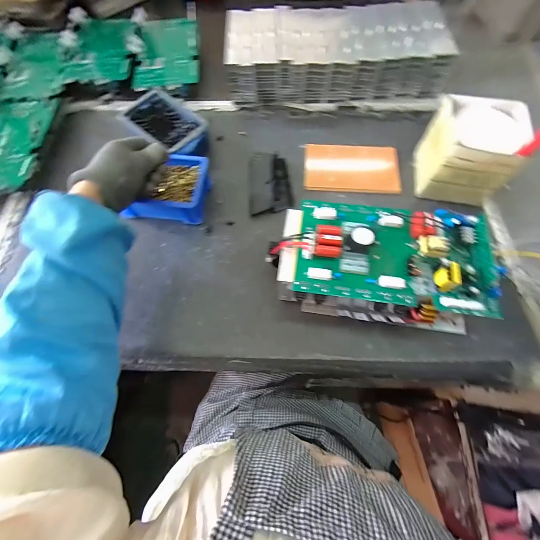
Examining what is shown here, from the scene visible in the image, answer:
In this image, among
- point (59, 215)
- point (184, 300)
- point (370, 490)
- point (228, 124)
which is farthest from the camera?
point (228, 124)

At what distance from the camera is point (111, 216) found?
0.32m

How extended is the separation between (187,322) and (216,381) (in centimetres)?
19.1

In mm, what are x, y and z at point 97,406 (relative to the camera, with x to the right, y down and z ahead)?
(-155, 122, 238)

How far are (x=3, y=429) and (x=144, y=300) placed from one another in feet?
0.72

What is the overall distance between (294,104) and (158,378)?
1.06m

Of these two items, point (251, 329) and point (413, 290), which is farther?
point (251, 329)

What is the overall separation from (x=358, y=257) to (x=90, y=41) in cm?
78.5

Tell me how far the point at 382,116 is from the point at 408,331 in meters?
0.44

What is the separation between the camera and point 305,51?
0.50 metres

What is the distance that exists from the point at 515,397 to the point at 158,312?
2.306 ft

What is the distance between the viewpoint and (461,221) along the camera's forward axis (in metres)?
0.32

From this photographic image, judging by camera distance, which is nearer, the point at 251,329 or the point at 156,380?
the point at 251,329

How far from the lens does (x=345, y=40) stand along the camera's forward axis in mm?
518

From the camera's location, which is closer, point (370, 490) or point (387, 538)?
point (387, 538)

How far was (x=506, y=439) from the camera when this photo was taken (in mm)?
583

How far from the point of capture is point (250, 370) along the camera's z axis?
0.37m

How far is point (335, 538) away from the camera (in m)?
0.19

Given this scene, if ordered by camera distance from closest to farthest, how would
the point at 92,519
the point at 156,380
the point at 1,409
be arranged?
the point at 92,519 → the point at 1,409 → the point at 156,380

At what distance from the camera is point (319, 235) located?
1.012 feet

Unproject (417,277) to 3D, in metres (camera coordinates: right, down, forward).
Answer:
(0.168, 0.009, 0.302)

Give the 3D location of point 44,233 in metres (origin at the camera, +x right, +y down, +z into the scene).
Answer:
(-0.235, -0.038, 0.277)

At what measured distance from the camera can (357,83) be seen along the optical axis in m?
0.53
